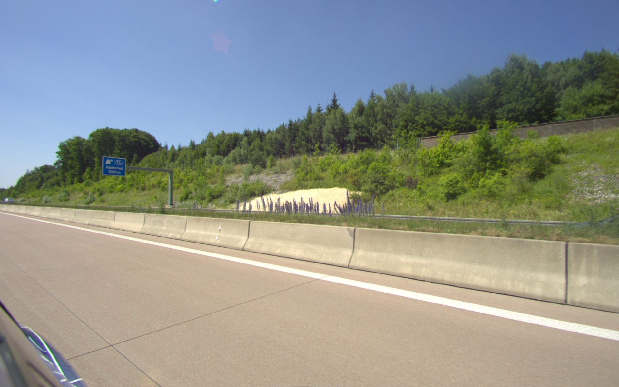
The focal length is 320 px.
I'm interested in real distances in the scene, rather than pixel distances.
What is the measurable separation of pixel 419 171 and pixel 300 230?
109ft

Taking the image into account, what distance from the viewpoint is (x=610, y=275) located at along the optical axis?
13.7ft

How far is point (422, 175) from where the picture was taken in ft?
118

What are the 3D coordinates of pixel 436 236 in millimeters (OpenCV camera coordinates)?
(2302, 754, 5635)

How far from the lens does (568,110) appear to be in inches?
1855

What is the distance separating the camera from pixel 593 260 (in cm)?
427

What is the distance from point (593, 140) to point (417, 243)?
122ft

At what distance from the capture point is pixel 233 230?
31.0ft

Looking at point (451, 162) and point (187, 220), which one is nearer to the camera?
point (187, 220)

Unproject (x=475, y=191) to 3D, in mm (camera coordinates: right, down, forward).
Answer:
(15166, -48, 28592)

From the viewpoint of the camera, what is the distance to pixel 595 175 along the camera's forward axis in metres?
26.3

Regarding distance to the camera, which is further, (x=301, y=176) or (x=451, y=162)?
(x=301, y=176)

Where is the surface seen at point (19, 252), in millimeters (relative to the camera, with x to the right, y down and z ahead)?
(-8173, 1657, 9210)

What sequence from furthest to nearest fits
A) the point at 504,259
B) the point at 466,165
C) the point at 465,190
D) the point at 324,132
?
the point at 324,132 → the point at 466,165 → the point at 465,190 → the point at 504,259

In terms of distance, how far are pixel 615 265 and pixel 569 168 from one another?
3135cm

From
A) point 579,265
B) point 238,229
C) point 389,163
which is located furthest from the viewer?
point 389,163

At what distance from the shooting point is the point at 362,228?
697 centimetres

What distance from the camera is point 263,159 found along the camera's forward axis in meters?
67.1

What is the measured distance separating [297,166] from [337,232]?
49289 millimetres

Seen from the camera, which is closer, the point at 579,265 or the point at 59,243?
the point at 579,265

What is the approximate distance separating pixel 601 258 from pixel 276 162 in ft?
201

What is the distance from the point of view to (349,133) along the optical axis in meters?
73.9

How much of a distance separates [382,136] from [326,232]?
6270 cm
